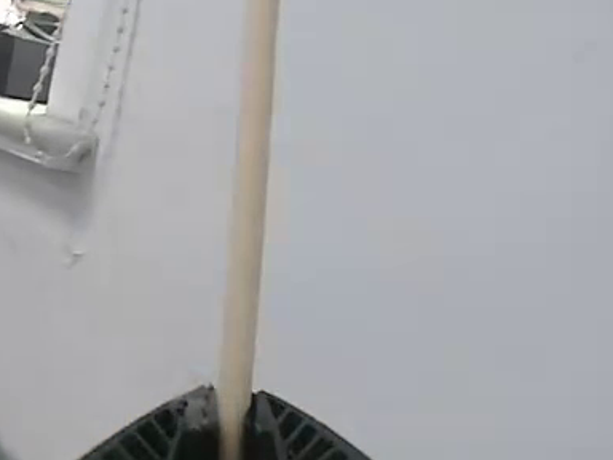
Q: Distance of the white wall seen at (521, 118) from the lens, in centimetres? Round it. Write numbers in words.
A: thirty-five centimetres
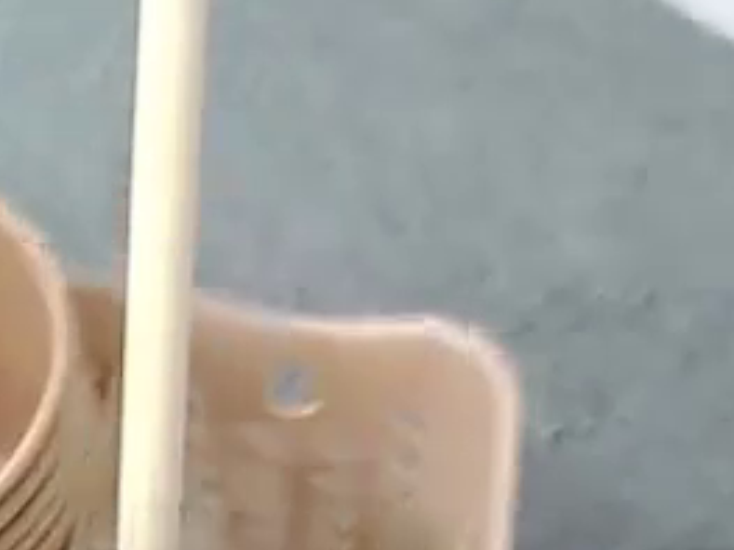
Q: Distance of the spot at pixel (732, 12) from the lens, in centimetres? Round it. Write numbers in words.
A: forty-eight centimetres
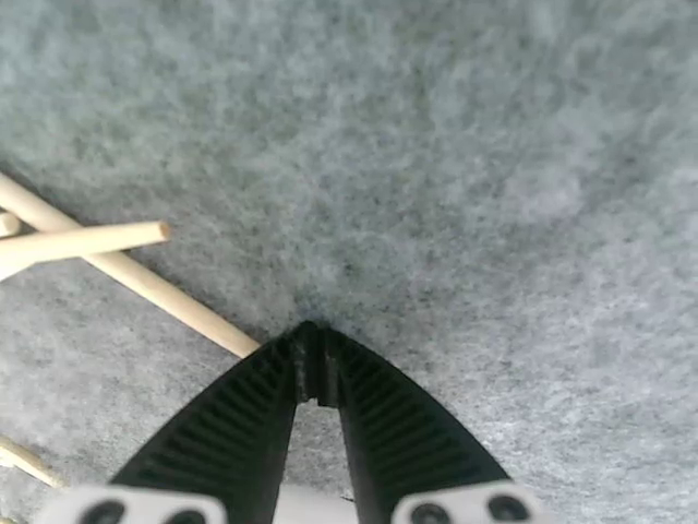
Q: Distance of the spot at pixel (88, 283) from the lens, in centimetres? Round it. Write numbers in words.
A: twelve centimetres
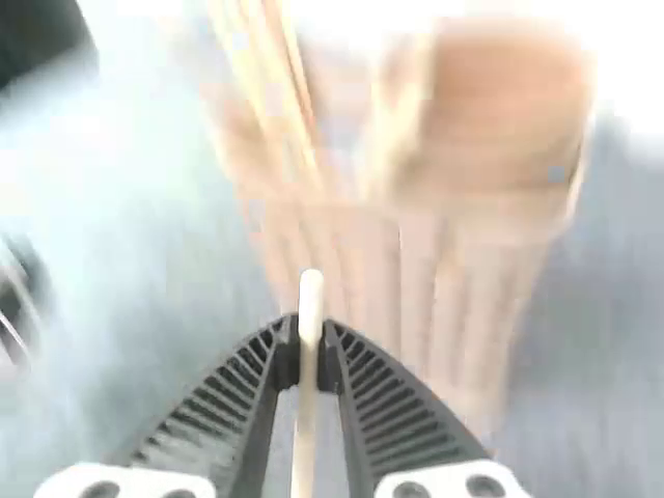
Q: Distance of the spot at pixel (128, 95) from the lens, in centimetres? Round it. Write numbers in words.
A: fifty-six centimetres
